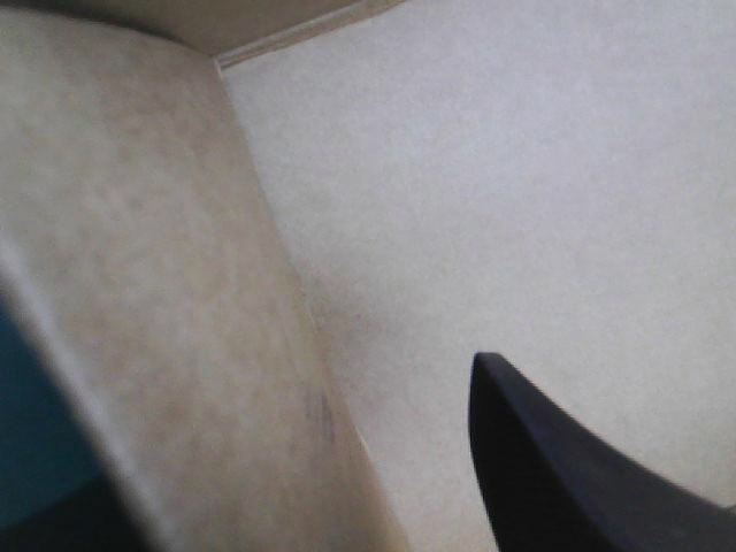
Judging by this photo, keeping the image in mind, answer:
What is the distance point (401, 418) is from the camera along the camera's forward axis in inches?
6.71

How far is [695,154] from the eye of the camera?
0.17 m

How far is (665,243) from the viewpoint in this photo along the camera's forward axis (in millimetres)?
175

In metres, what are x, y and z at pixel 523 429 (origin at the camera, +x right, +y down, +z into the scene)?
(0.025, 0.028, 0.087)

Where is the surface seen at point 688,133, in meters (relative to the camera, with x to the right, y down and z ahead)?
(0.095, -0.033, 0.168)

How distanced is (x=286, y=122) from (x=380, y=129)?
2.4cm

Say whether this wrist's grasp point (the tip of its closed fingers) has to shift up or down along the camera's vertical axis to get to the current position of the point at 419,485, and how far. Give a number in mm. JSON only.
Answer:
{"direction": "down", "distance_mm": 42}

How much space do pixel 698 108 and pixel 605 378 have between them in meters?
0.09

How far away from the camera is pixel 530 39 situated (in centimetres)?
15.2

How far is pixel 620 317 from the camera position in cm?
17.8

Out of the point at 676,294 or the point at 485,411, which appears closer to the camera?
the point at 485,411

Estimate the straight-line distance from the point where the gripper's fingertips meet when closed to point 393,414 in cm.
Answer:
5.4

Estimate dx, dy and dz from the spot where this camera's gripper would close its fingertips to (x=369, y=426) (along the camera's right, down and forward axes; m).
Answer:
(0.001, 0.022, 0.049)

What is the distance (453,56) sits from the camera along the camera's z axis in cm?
14.9

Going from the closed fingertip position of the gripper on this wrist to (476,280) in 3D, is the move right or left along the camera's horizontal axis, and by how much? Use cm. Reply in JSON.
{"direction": "right", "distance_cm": 3.2}

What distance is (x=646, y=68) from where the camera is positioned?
0.528 feet

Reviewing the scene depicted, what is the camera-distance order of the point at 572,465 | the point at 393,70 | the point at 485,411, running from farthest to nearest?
the point at 393,70
the point at 485,411
the point at 572,465

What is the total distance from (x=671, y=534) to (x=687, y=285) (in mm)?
140

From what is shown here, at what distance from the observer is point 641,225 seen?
0.17 meters

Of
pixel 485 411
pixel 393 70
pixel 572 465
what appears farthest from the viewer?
pixel 393 70

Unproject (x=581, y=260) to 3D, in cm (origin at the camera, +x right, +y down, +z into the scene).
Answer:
(6.5, 0.4, 17.0)

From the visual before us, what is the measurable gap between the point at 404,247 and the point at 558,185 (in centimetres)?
4.8

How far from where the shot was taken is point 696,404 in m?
0.19

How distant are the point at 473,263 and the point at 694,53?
0.09 m

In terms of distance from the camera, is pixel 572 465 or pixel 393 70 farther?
pixel 393 70

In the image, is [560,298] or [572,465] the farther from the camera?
[560,298]

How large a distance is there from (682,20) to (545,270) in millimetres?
79
